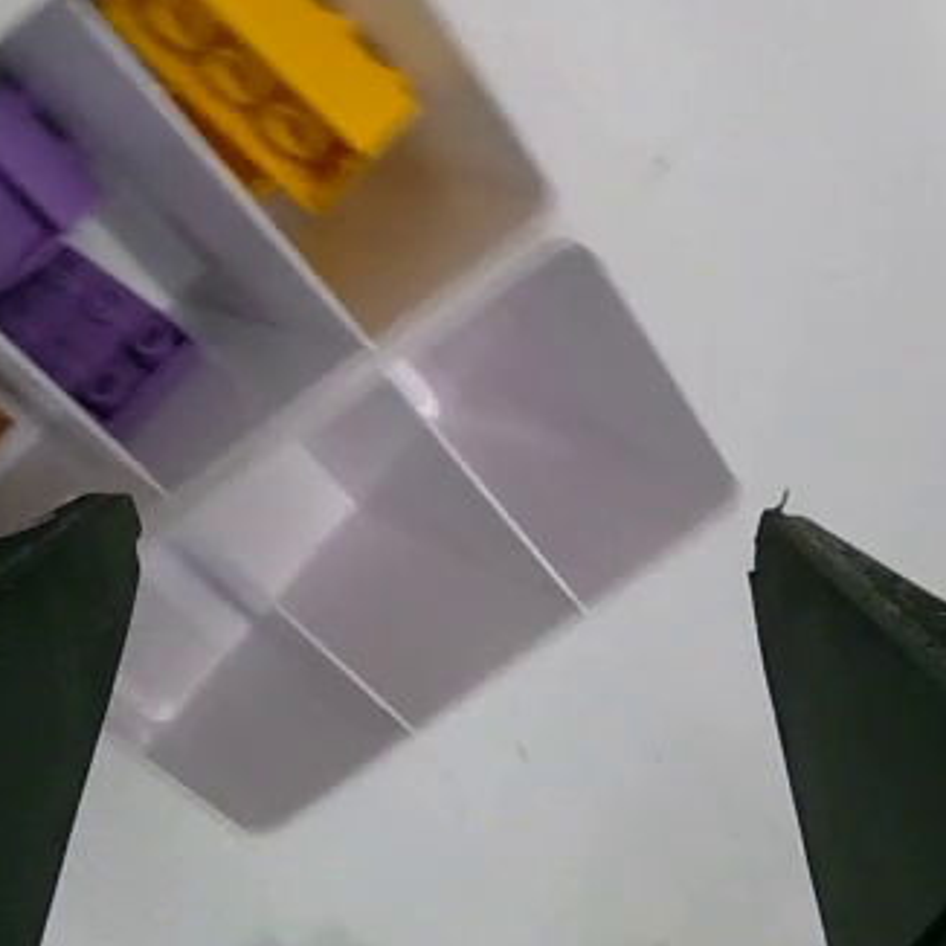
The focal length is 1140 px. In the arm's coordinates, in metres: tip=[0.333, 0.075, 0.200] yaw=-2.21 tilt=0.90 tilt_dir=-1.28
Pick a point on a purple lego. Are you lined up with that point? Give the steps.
Purple lego: pixel (4, 187)
Spot straight below the gripper: (64, 362)
Gap right in the picture ≈ -0.015 m
Gap up in the picture ≈ 0.042 m
Picture right, in the arm's axes = (cos(yaw), sin(yaw)) = (cos(-2.21), sin(-2.21)) = (-0.597, -0.803)
Picture up, in the arm's axes = (-sin(yaw), cos(yaw)) = (0.803, -0.597)
Move = gap right × picture right + gap up × picture up = -0.015 × (-0.597, -0.803) + 0.042 × (0.803, -0.597) = (0.043, -0.013) m
New position = tip + move = (0.333, 0.075) + (0.043, -0.013) = (0.376, 0.062) m
Length of the move = √(0.043² + (-0.013)²) = 0.045 m
Lined up (within 0.02 m)? 0.045 ≥ 0.02, so no
